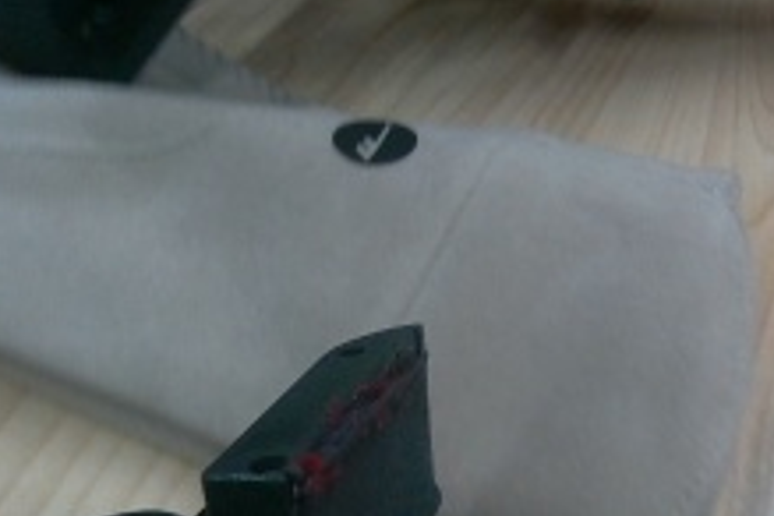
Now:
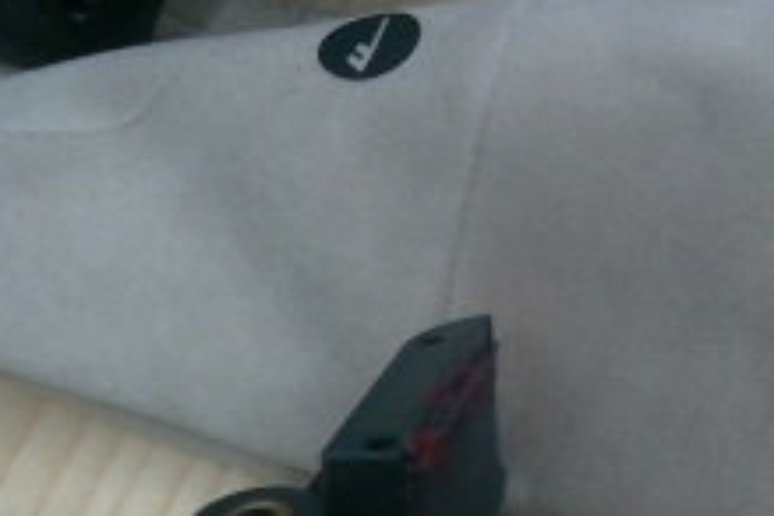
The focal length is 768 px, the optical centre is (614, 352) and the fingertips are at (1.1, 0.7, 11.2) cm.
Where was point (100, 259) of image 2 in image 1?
[102, 264]
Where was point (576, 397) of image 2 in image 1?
[497, 423]
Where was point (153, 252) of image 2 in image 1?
[150, 265]
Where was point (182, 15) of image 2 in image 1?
[186, 74]
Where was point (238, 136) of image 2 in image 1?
[252, 187]
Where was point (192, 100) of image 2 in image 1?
[213, 151]
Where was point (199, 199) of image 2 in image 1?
[201, 229]
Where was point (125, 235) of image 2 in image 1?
[127, 247]
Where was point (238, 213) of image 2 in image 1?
[239, 246]
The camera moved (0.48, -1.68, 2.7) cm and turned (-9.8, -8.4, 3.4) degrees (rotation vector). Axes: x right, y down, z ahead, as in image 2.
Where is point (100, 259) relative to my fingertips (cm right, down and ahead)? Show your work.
Same point in image 1: (102, 264)
Lens distortion: small
With the camera's turn undone = (102, 264) rotated by (9.8, 8.4, -3.4) degrees = (231, 166)
Shift in x = 231 - 100 = 131 px
Pixels from centre = 231 - 614 = -383 px
Depth = (focal length × move right - pixels from centre × move ahead) / shift = (768 × 0.48 - (-383) × 2.7) / 131 = (368.64 - (-1034.1)) / 131 = 1402.74 / 131 = 10.7 cm
Right of the camera = (x - centre x) × depth / focal length = (100 - 614) × 10.7 / 768 = -7.2 cm
Down from the camera = (y - centre y) × depth / focal length = (259 - 352) × 10.7 / 768 = -1.3 cm
Offset = (right, down, depth) - fingertips = (-7.2, -1.3, 10.7) - (1.1, 0.7, 11.2) = (-8.3, -2.0, -0.5) cm
Between the fingers? no
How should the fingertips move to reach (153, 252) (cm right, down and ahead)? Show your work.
Same point in image 1: (150, 265)
Lens distortion: small
With the camera's turn undone = (150, 265) rotated by (9.8, 8.4, -3.4) degrees = (273, 163)
Shift in x = 273 - 153 = 120 px
Pixels from centre = 273 - 614 = -341 px
Depth = (focal length × move right - pixels from centre × move ahead) / shift = (768 × 0.48 - (-341) × 2.7) / 120 = (368.64 - (-920.7)) / 120 = 1289.34 / 120 = 10.7 cm
Right of the camera = (x - centre x) × depth / focal length = (153 - 614) × 10.7 / 768 = -6.4 cm
Down from the camera = (y - centre y) × depth / focal length = (252 - 352) × 10.7 / 768 = -1.4 cm
Offset = (right, down, depth) - fingertips = (-6.4, -1.4, 10.7) - (1.1, 0.7, 11.2) = (-7.5, -2.1, -0.5) cm
Between the fingers? no
